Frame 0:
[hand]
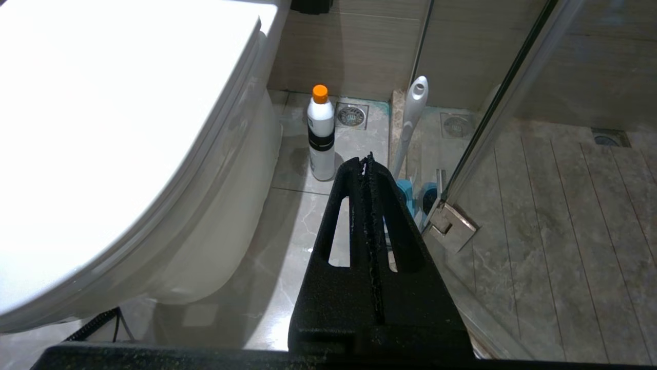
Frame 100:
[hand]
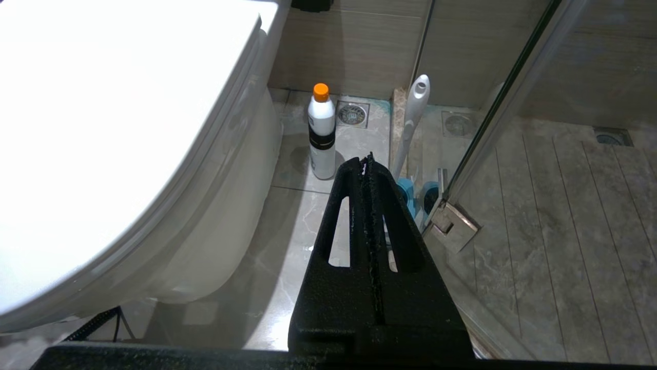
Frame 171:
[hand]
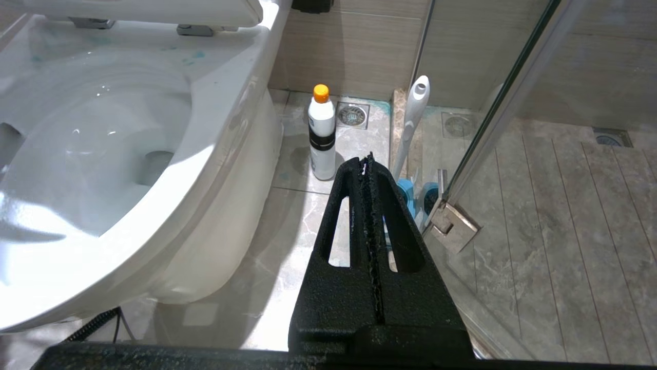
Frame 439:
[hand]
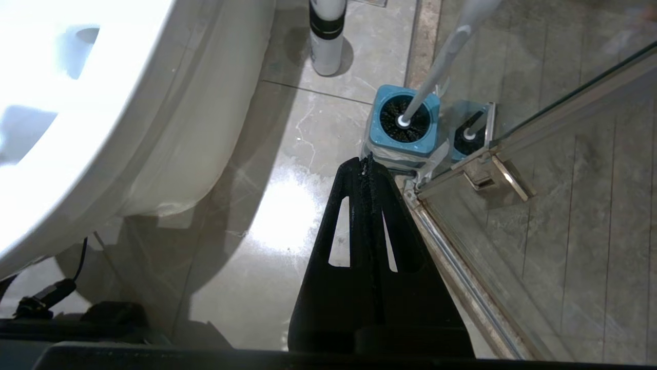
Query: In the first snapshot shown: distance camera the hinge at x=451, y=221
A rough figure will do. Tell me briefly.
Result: 0.47 m.
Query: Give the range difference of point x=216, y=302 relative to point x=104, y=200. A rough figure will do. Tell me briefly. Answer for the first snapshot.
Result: Roughly 0.39 m.
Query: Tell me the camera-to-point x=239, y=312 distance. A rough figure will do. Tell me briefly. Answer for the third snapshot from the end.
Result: Estimated at 0.72 m.
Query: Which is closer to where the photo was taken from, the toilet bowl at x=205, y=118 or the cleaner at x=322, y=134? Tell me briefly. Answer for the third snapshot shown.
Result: The toilet bowl, I think.
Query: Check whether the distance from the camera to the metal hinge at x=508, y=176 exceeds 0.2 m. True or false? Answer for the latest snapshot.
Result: true
